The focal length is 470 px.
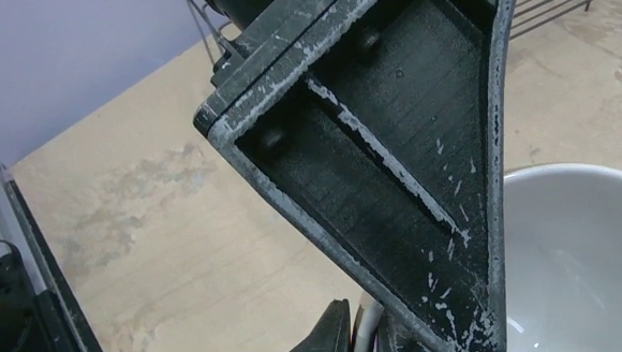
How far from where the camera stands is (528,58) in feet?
1.52

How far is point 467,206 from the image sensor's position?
0.333 ft

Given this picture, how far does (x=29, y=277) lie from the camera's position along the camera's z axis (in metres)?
0.47

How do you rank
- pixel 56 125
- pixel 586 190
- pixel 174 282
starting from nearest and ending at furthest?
pixel 586 190
pixel 174 282
pixel 56 125

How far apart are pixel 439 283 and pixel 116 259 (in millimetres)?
422

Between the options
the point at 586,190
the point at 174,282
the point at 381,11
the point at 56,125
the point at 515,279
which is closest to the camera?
the point at 381,11

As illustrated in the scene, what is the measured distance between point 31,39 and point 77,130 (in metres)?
0.11

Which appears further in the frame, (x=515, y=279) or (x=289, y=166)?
(x=515, y=279)

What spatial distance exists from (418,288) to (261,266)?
1.022 feet

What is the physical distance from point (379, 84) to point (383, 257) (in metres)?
0.04

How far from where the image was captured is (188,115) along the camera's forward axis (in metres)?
0.57

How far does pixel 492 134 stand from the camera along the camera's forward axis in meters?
0.10

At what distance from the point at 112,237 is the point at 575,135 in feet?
1.47

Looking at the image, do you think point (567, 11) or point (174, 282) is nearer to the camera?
point (174, 282)

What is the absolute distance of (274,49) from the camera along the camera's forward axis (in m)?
0.10

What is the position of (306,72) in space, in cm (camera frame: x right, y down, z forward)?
(-0.1, -2.1, 9.5)

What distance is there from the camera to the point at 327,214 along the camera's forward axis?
4.00 inches

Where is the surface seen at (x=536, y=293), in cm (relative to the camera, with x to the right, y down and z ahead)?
(8.6, 4.5, 16.6)

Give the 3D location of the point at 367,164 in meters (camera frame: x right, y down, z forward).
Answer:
(0.013, -0.002, 0.102)

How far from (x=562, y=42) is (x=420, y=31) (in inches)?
17.51

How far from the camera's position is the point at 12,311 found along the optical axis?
41.5cm

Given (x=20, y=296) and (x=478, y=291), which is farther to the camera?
(x=20, y=296)

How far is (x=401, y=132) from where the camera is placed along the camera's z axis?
0.335ft
